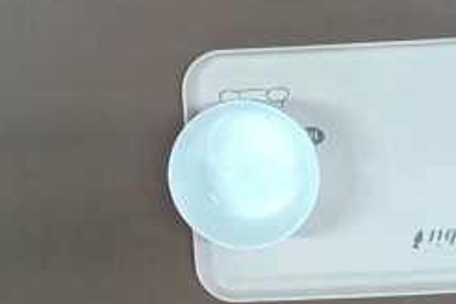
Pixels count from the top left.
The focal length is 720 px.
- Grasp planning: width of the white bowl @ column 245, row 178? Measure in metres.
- 0.119 m
